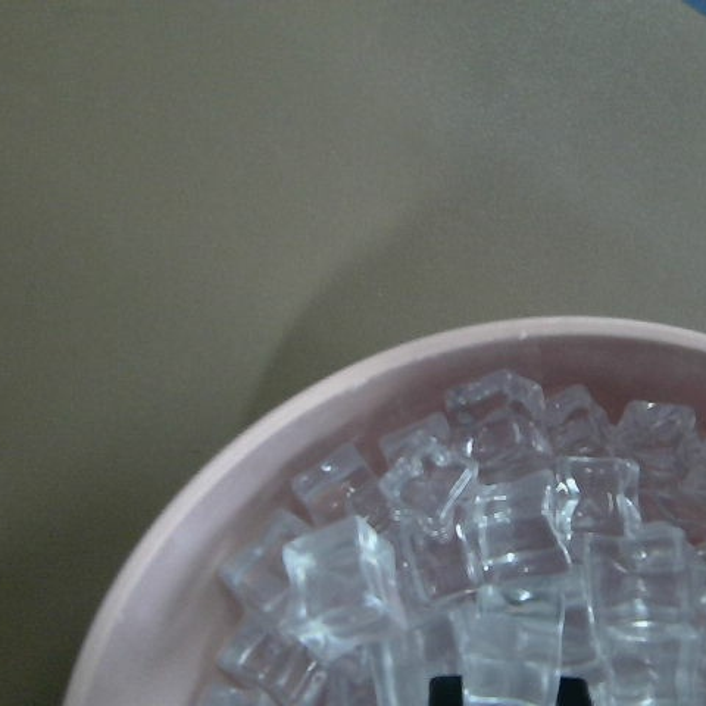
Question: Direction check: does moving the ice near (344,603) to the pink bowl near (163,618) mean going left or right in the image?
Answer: left

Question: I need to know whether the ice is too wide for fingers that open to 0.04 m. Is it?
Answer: No

